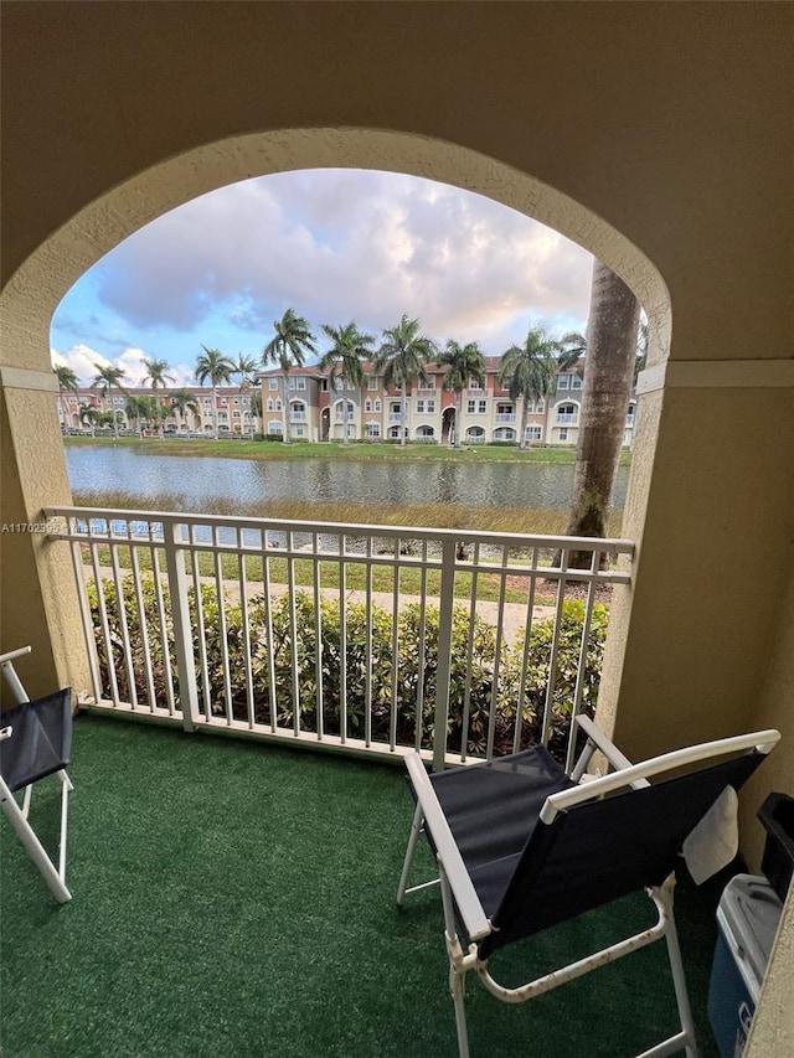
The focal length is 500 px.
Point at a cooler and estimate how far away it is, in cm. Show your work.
Position in the image: (741, 958)
Opposite edges: (725, 1057), (754, 875)
Size in pixels = sqrt((754 - 725)**2 + (1057 - 875)**2) = 184 px
Physical size ~ 40.8 cm
Depth = focal length * physical size / size in pixels = 500 * 40.8 / 184 = 110.9 cm
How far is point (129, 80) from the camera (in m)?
1.496
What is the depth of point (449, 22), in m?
1.357
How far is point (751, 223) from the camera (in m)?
1.339
